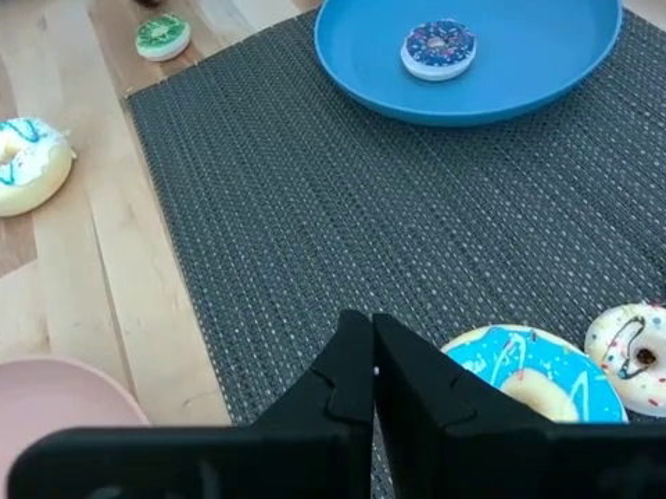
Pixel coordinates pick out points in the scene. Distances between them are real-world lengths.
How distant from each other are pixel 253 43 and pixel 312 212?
7.60 inches

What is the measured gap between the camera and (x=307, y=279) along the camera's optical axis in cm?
26.1

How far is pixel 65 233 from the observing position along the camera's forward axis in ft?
1.02

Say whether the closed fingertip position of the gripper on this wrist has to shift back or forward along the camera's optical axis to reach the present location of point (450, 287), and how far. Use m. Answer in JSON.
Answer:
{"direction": "forward", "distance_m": 0.135}

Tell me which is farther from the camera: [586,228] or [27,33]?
[27,33]

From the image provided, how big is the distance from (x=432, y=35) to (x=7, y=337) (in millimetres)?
343

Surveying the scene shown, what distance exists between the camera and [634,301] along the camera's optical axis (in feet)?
0.73

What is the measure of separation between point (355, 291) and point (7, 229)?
261 millimetres

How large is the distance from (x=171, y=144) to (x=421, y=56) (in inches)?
7.52

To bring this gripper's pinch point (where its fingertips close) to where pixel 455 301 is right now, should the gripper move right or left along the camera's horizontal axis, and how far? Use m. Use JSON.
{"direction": "right", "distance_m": 0.056}

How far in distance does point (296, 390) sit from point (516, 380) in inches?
6.10

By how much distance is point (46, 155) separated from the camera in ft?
1.03

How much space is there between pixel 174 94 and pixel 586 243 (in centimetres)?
31.9

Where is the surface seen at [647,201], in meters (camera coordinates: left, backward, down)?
(-0.172, -0.250, -0.026)

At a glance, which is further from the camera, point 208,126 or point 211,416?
point 208,126

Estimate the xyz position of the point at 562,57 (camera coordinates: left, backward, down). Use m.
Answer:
(-0.154, -0.306, -0.129)

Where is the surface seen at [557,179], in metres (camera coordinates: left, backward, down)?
(-0.131, -0.266, -0.041)

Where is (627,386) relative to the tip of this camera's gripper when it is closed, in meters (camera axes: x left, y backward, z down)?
(-0.117, -0.085, 0.039)

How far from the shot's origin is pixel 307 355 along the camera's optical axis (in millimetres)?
238

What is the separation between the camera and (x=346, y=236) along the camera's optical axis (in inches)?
10.69

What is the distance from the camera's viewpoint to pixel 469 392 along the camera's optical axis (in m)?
0.07

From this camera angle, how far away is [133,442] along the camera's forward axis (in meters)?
0.04

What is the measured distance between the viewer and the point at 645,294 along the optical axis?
22.5 cm

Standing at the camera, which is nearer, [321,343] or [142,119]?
[321,343]

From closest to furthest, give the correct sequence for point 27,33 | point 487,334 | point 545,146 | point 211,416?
point 487,334, point 211,416, point 545,146, point 27,33

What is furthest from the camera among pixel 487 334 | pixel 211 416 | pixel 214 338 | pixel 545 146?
pixel 545 146

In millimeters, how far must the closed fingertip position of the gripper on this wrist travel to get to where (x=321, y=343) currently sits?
136
